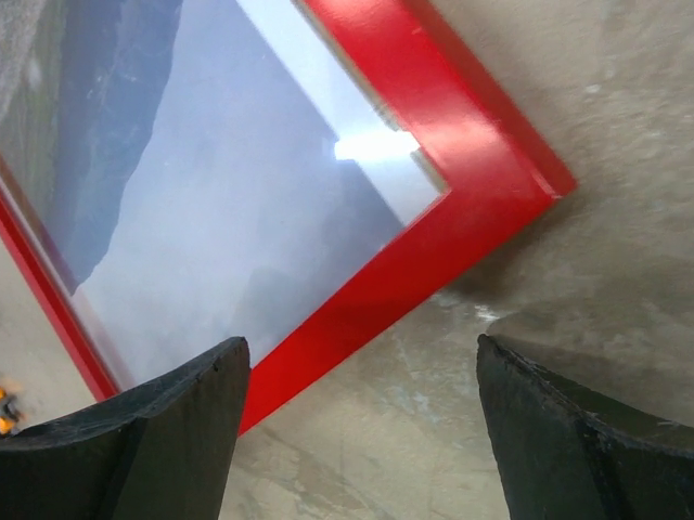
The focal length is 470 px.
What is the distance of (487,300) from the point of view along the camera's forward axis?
14.5 centimetres

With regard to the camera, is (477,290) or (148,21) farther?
(148,21)

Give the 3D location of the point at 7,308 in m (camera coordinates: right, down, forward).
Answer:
(-0.338, 0.048, 0.478)

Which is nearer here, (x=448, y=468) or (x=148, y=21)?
(x=448, y=468)

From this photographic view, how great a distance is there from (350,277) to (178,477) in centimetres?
9.6

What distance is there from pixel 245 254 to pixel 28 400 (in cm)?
47.5

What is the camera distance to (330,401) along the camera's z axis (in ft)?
0.676

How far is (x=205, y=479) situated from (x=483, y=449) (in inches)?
3.83

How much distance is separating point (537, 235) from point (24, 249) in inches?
15.07

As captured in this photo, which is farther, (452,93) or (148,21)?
(148,21)

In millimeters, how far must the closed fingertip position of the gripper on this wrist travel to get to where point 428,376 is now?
34

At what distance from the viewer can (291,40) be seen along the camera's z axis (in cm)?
16.2

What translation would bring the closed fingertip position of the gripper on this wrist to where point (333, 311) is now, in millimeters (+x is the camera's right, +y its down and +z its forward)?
(-10, -9, 27)

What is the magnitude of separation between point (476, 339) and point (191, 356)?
0.179 metres

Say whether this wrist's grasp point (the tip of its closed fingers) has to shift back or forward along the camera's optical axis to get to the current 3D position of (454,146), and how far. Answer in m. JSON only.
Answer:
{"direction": "back", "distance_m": 0.023}

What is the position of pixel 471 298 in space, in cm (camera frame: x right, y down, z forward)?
(3.9, 1.2, 14.8)

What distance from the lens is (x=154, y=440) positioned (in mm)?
83

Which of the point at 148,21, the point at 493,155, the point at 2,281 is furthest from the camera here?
the point at 2,281

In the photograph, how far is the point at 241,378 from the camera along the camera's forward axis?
5.49 inches

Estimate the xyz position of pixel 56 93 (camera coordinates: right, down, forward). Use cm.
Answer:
(-16.9, -9.7, 28.1)

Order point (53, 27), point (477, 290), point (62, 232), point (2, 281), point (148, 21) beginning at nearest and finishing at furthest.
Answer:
1. point (477, 290)
2. point (148, 21)
3. point (53, 27)
4. point (62, 232)
5. point (2, 281)

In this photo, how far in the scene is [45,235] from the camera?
13.83 inches

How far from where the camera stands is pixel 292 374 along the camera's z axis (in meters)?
0.199

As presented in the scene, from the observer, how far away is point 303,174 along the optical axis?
177mm

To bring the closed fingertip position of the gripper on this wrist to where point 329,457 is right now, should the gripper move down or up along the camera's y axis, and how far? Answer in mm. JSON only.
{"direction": "down", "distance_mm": 64}

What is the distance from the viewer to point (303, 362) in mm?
193

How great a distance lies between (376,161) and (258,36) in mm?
66
